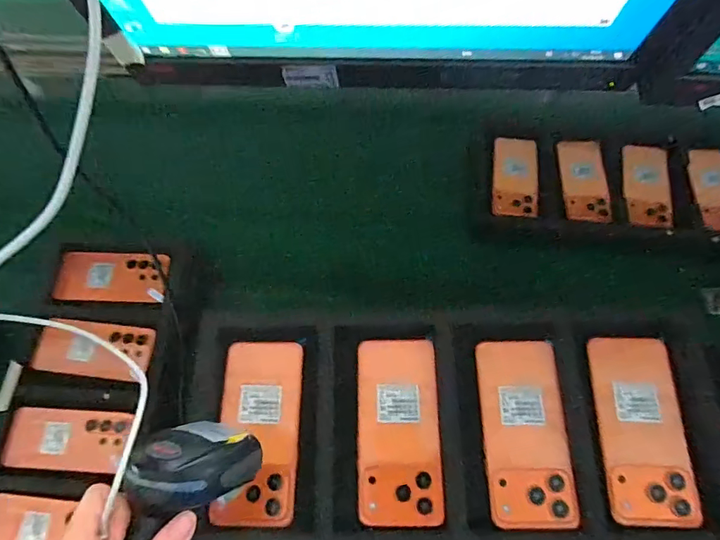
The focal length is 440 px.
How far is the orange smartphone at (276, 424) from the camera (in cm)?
42.2
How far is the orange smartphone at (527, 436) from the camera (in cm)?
41.5
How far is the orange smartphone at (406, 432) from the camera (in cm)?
41.7
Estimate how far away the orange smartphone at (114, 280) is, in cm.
68.6
